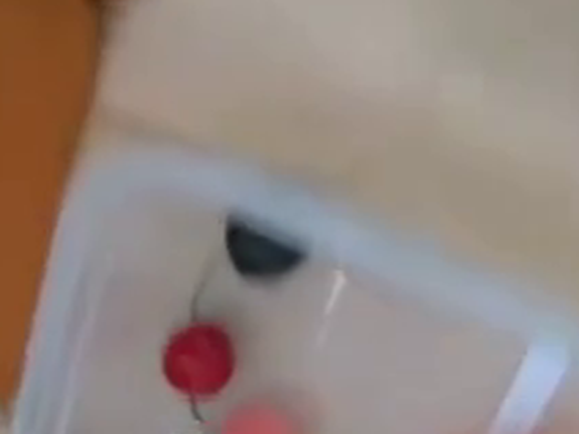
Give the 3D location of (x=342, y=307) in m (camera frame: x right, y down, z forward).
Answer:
(0.016, 0.028, 0.278)

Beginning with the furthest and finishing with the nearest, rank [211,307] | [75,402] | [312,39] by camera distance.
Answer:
[75,402] → [211,307] → [312,39]

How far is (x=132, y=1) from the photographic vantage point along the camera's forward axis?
0.890ft

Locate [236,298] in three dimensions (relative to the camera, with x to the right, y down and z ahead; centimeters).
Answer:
(-1.7, 2.7, 28.8)

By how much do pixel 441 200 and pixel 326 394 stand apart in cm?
7.5

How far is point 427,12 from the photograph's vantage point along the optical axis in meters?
0.248

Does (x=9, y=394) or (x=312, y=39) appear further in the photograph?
(x=9, y=394)

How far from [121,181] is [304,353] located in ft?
0.333

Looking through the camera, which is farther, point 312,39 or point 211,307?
point 211,307

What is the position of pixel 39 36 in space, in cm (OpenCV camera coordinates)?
(-7.6, -5.4, 27.7)

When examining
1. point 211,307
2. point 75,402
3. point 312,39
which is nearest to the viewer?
point 312,39

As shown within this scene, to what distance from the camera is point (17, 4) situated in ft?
0.901

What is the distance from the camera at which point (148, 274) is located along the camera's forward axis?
11.67 inches

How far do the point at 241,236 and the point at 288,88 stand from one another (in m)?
0.045

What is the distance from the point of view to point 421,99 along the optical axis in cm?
25.4

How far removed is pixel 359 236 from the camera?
20.5 cm

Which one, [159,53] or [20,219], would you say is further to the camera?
[20,219]

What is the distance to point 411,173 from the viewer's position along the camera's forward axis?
261 millimetres

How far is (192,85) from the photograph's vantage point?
0.273 meters

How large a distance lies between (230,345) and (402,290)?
0.188 feet

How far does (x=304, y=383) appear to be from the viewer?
290 millimetres

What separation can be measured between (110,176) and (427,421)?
0.435 ft
